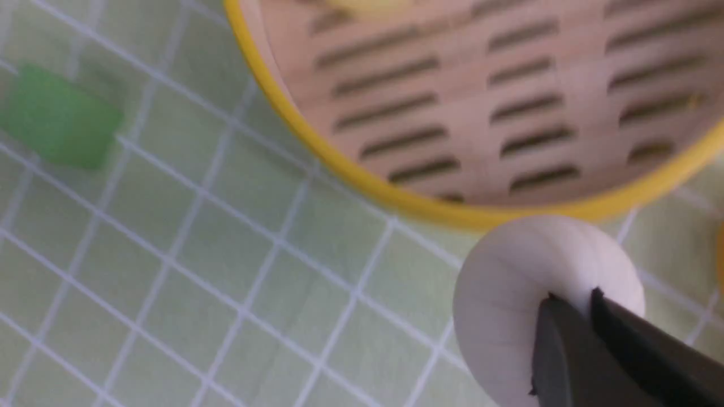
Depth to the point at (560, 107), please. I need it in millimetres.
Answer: roughly 214 millimetres
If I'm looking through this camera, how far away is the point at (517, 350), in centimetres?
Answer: roughly 11.7 centimetres
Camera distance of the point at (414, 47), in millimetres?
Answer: roughly 228 millimetres
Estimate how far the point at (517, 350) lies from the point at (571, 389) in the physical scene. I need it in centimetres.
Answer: roughly 4.0 centimetres
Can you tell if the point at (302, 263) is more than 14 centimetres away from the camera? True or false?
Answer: true
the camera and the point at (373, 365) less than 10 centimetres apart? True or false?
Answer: false
